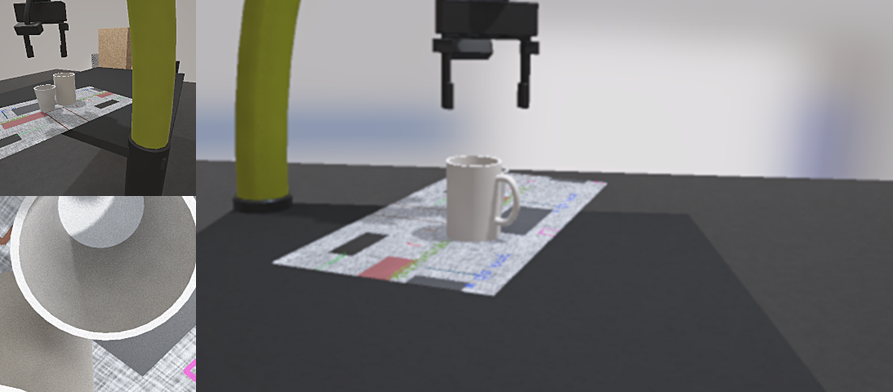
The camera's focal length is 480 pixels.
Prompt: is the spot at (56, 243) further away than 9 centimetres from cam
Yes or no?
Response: yes

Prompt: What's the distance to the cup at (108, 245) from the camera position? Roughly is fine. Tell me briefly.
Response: Roughly 25 centimetres from the viewpoint.

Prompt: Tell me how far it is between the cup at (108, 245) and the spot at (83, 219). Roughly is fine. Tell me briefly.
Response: Roughly 2 centimetres in a straight line.

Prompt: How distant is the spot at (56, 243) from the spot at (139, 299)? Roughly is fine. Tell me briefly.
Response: roughly 5 centimetres

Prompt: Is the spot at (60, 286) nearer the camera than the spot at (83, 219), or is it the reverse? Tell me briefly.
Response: Closer: the spot at (60, 286)

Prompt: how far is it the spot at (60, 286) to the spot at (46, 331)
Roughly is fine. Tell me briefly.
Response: Just about 2 centimetres.

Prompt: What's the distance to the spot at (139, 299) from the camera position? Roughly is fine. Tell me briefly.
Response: Looks like 20 centimetres.

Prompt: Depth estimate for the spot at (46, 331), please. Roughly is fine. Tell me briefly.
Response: Depth: 20 centimetres.

